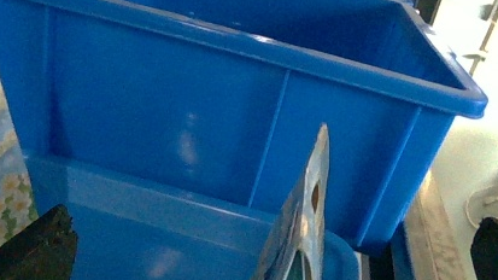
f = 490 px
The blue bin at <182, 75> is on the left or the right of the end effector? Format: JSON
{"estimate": "left"}
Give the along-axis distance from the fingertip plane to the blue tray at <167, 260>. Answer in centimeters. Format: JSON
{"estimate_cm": 19.3}
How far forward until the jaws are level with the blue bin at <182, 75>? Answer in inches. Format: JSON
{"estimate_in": 9.9}
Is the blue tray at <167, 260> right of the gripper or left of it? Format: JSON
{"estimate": "left"}
